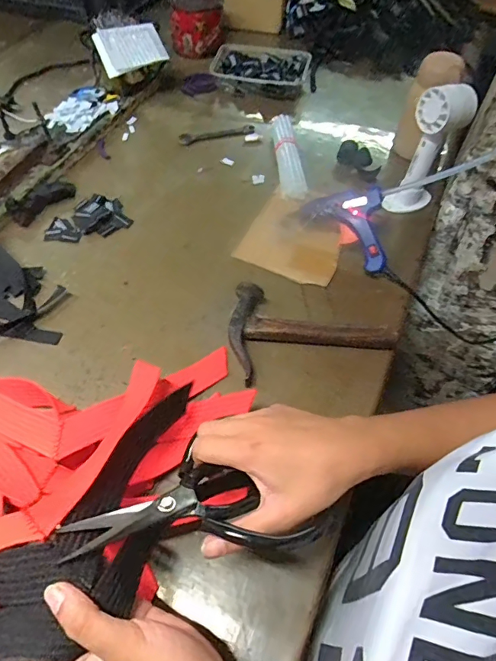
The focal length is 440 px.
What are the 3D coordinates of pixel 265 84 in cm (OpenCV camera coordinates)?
(3.1, -44.2, 79.8)

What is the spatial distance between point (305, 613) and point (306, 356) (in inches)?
9.66

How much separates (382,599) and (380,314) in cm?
33.2

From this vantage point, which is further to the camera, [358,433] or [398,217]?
[398,217]

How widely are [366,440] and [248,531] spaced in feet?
0.353

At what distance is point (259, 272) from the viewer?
1.870 ft

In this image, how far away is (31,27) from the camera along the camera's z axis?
3.313ft

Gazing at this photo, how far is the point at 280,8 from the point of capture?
925 mm

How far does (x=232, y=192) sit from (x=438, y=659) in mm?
597

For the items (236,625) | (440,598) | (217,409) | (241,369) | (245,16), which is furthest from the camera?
(245,16)

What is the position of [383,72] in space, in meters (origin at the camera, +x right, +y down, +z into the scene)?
(0.287, -0.545, 0.941)

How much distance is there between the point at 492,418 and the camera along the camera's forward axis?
1.245 ft

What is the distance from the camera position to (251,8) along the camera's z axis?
90.9cm

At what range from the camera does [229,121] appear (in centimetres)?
80.0

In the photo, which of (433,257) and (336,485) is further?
(433,257)

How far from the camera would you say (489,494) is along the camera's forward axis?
0.878ft

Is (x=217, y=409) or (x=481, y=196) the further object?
(x=481, y=196)

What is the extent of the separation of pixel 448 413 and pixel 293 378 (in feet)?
0.539

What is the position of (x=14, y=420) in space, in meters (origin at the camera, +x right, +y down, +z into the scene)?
(-0.216, 0.084, 0.412)

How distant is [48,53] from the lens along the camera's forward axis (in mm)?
1039

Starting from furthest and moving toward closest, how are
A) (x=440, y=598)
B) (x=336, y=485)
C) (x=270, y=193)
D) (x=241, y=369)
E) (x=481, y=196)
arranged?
(x=270, y=193)
(x=481, y=196)
(x=241, y=369)
(x=336, y=485)
(x=440, y=598)

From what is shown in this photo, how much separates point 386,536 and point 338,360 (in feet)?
0.680

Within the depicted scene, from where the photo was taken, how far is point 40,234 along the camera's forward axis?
0.601 metres
